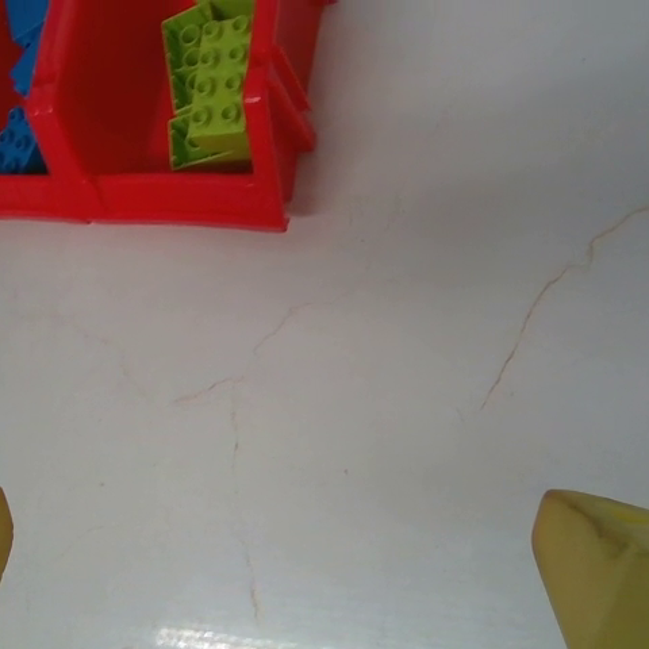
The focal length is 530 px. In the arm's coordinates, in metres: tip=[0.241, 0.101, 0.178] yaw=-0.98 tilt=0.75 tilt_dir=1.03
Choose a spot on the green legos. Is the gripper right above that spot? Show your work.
Green legos: at (211, 81)
Where the gripper would land: (401, 464)
Error right in the picture ≈ -0.079 m
Error up in the picture ≈ 0.185 m
Picture right, in the arm's axes = (cos(yaw), sin(yaw)) = (cos(-0.98), sin(-0.98)) = (0.557, -0.830)
Picture up, in the arm's axes = (-sin(yaw), cos(yaw)) = (0.830, 0.557)
Move = error right * picture right + error up * picture up = -0.079 * (0.557, -0.830) + 0.185 * (0.830, 0.557) = (0.110, 0.169) m
Target = tip + move = (0.241, 0.101) + (0.110, 0.169) = (0.351, 0.270) m
Distance to move = sqrt(0.110^2 + 0.169^2) = 0.202 m
Lined up (within 0.02 m)? 0.202 >= 0.02, so no
